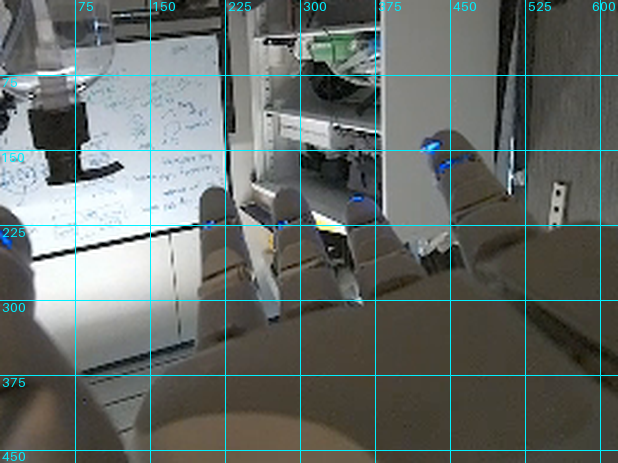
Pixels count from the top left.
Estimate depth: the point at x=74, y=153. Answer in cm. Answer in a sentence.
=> The distance from the camera to the point at x=74, y=153 comes out to 26 centimetres.
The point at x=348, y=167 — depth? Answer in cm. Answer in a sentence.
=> Seen from the camera, the point at x=348, y=167 lies at a depth of 221 centimetres.
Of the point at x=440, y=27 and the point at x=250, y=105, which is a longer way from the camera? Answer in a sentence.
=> Of the point at x=440, y=27 and the point at x=250, y=105, the more distant from the viewpoint is the point at x=250, y=105.
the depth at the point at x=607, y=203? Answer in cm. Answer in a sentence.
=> The estimated depth of the point at x=607, y=203 from the camera is 169 centimetres.
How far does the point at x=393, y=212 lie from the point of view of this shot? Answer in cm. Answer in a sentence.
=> The point at x=393, y=212 lies at roughly 177 centimetres from the camera.
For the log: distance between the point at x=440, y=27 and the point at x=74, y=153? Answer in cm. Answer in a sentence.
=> As the crow flies, the point at x=440, y=27 to the point at x=74, y=153 is 160 centimetres.
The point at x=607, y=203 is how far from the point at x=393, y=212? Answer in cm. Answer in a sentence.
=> The distance of the point at x=393, y=212 from the point at x=607, y=203 is about 57 centimetres.
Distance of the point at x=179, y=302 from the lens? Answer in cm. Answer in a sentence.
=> The scene depth at the point at x=179, y=302 is 266 centimetres.
